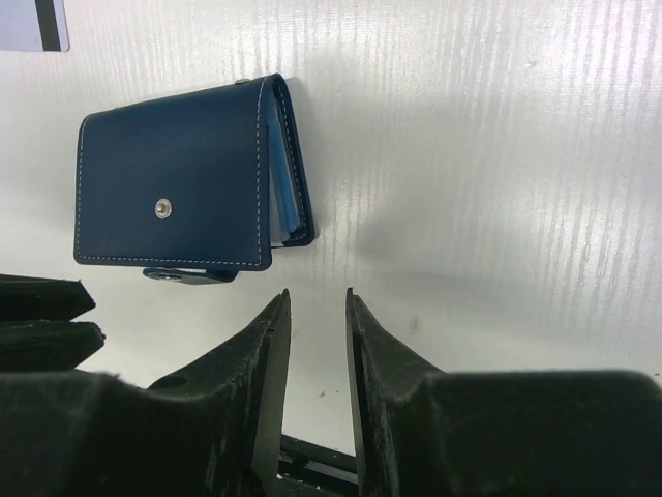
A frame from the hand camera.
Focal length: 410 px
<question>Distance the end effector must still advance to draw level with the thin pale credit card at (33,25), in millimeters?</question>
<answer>143 millimeters</answer>
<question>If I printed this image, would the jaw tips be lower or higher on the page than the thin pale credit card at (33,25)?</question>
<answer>lower</answer>
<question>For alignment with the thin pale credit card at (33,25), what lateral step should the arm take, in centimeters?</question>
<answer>14.8 centimeters left</answer>
